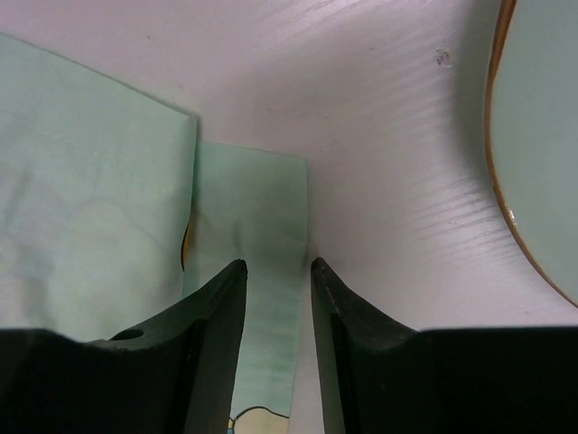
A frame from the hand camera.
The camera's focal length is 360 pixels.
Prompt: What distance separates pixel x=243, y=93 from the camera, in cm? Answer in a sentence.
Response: It's roughly 12.4 cm from the lens.

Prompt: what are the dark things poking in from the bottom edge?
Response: they're the two black fingers of a gripper.

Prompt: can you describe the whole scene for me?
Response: a robot gripper is pointing down at a pale, slightly pinkish surface. there's flat, pale green material that looks like cloth on the left and in the middle, and part of a round, brown-rimmed item shows on the right. the lighting is fairly dim.

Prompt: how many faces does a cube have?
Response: six faces

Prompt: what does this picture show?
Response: a black gripper above a pale surface with some light green, cloth-like pieces and part of a round, rimmed object.

